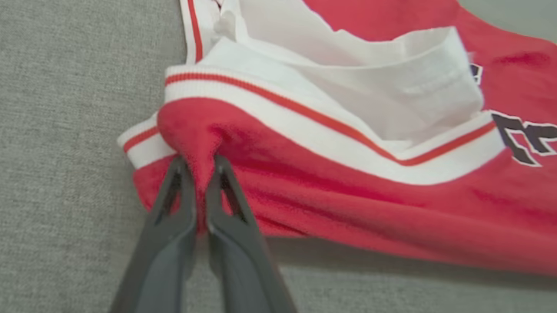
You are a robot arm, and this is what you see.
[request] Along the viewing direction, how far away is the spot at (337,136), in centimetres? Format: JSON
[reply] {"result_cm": 15.4}
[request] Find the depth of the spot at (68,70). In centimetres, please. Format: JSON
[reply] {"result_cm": 15.0}
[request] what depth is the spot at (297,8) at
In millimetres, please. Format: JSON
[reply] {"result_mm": 217}
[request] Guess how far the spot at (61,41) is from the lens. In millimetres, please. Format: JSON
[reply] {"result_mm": 156}
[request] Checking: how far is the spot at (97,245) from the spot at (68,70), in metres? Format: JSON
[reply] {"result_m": 0.080}
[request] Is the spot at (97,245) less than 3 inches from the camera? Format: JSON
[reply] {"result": false}
